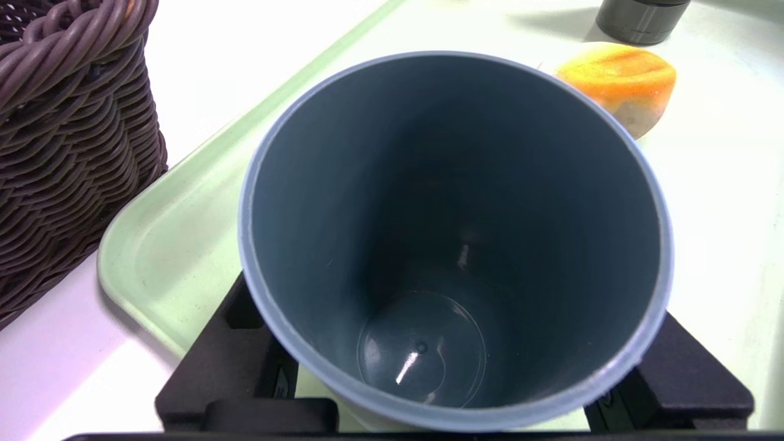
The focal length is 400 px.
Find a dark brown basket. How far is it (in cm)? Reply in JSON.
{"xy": [61, 153], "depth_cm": 13.7}
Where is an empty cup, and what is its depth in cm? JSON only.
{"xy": [453, 214], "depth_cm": 14.8}
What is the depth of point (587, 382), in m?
0.06
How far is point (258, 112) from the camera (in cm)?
22.5
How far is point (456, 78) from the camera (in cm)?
10.5
